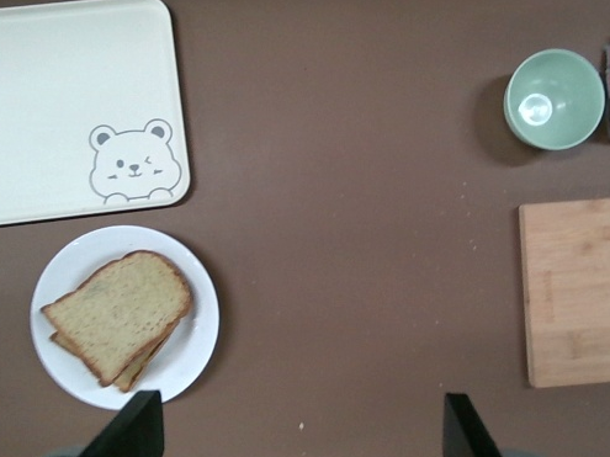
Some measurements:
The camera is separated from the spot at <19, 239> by 0.634 m.
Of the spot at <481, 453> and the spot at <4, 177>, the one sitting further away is the spot at <4, 177>.
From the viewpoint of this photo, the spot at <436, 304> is 0.612 m away.
